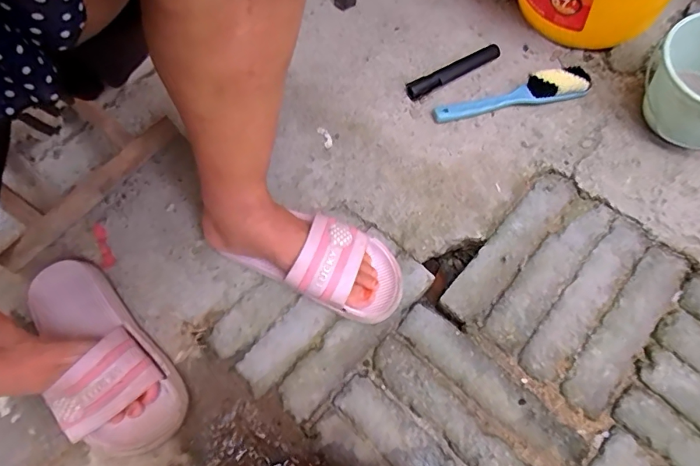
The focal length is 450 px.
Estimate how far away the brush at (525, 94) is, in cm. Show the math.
Edge pixels: (434, 109), (592, 80)
Physical size across the line of sight ≈ 22.5 cm
Apparent size = sqrt((592 - 434)^2 + (109 - 80)^2) = 161 px
Distance from the camera = focal length * physical size / apparent size = 450 * 22.5 / 161 = 62.9 cm
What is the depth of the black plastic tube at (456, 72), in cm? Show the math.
Edge pixels: (407, 95), (499, 48)
Physical size across the line of sight ≈ 15.1 cm
Apparent size = sqrt((499 - 407)^2 + (95 - 48)^2) = 103 px
Distance from the camera = focal length * physical size / apparent size = 450 * 15.1 / 103 = 66.0 cm
